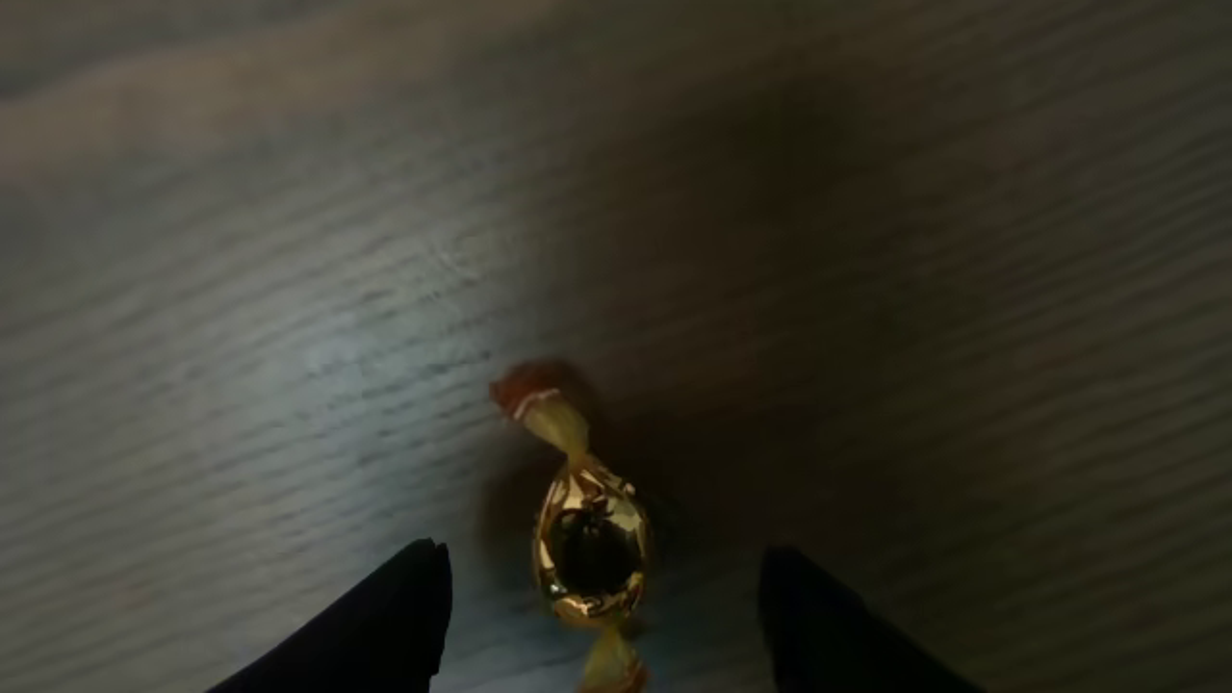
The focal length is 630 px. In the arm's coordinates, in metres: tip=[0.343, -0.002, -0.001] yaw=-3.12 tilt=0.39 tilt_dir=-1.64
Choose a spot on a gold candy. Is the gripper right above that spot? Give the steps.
Gold candy: at (591, 543)
Spot straight below the gripper: (614, 540)
Gap right in the image ≈ -0.003 m
Gap up in the image ≈ -0.001 m
Image right, in the arm's axes = (cos(yaw), sin(yaw)) = (cos(-3.12), sin(-3.12)) = (-1.000, -0.022)
Image up, in the arm's axes = (-sin(yaw), cos(yaw)) = (0.022, -1.000)
Move = gap right * image right + gap up * image up = -0.003 * (-1.000, -0.022) + (-0.001) * (0.022, -1.000) = (0.003, 0.001) m
Target = tip + move = (0.343, -0.002) + (0.003, 0.001) = (0.346, -0.001) m
Length of the move = sqrt(0.003^2 + 0.001^2) = 0.003 m
Lined up (within 0.02 m)? 0.003 < 0.02, so yes
